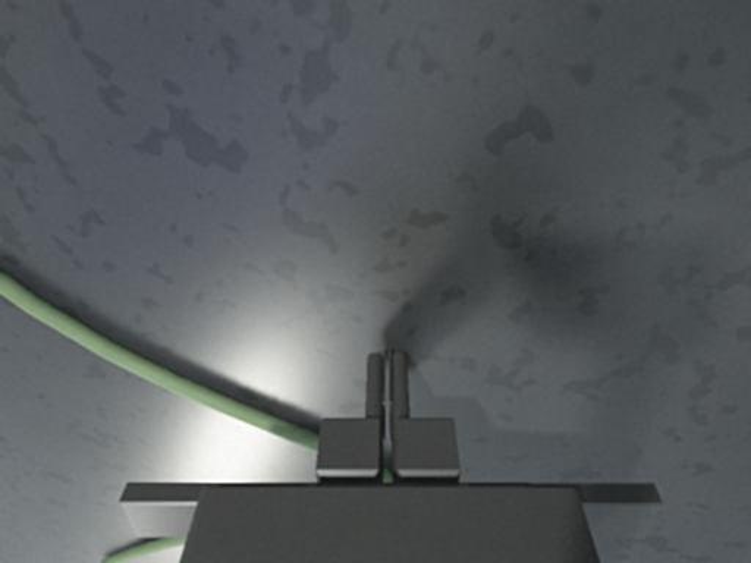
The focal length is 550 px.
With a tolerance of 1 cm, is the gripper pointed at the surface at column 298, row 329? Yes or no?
no

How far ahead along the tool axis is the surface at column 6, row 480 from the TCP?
approx. 6 cm

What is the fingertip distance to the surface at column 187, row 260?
approx. 7 cm

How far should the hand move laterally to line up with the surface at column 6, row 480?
22 cm left

